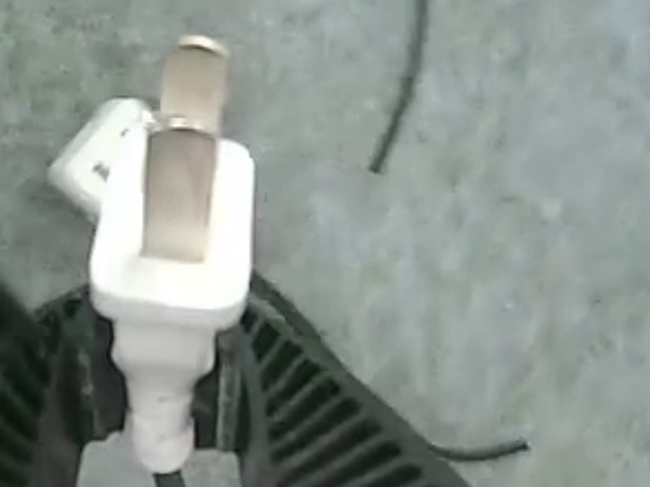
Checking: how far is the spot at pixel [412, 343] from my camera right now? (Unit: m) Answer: 0.327
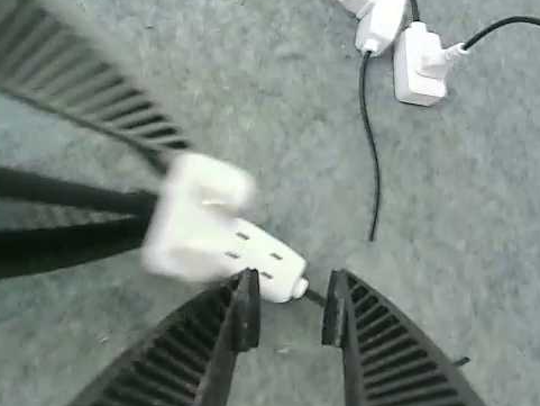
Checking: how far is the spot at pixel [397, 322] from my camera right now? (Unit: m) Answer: 0.109
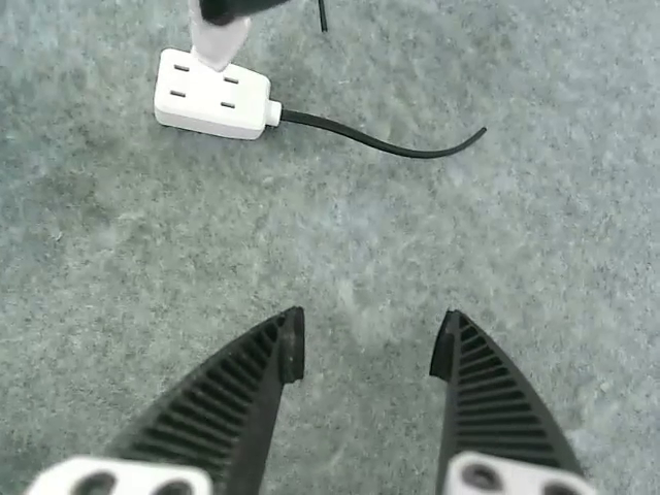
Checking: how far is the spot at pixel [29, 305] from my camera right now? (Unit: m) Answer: 0.197
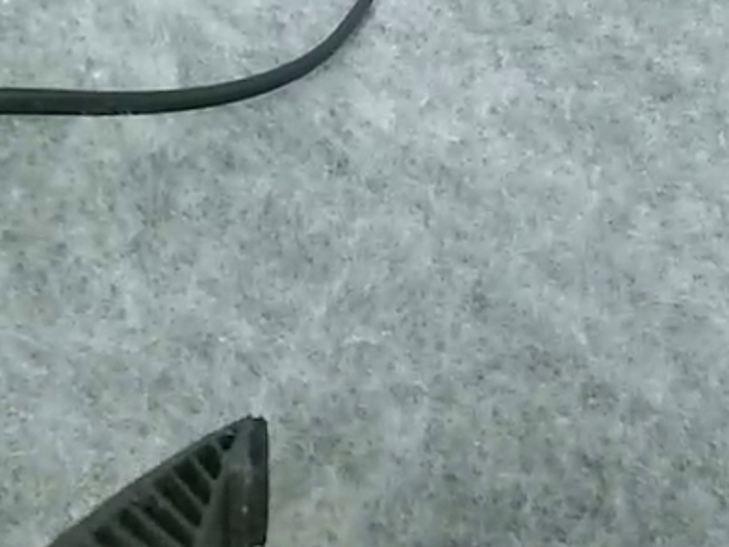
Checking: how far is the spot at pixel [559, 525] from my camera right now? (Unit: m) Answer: 0.174
